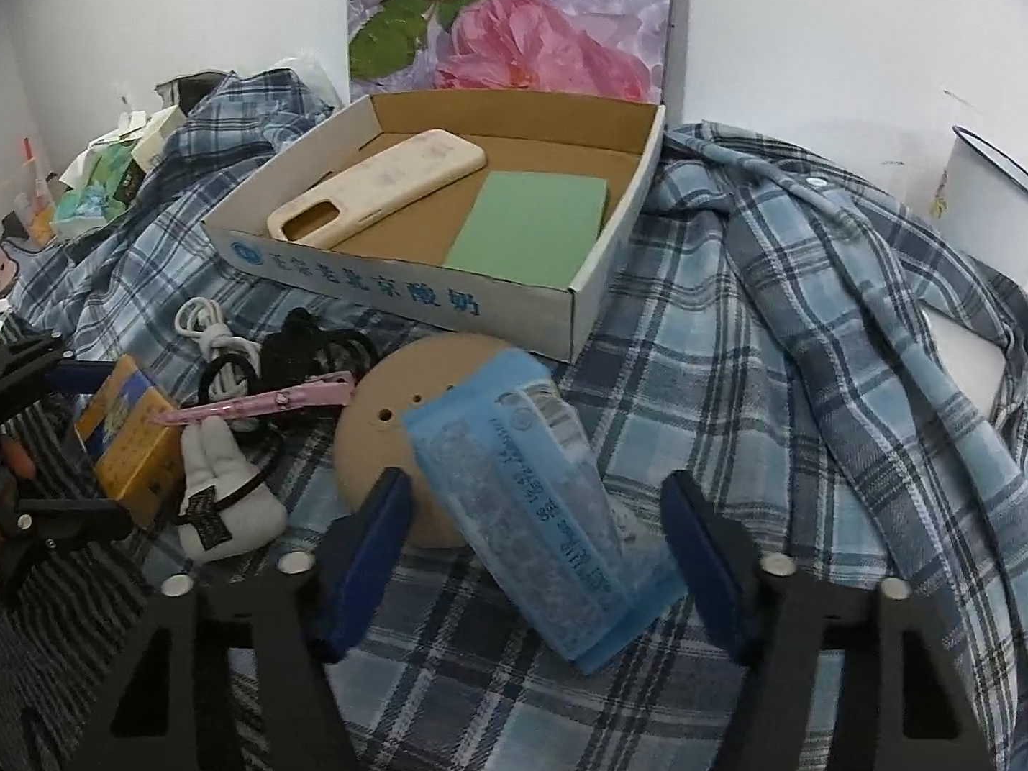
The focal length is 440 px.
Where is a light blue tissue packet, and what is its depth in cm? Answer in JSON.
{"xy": [503, 456], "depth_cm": 10.2}
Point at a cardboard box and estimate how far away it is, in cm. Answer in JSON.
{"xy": [388, 267], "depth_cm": 16.0}
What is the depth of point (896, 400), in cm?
13.0
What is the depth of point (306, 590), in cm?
6.6
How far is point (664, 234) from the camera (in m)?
0.22
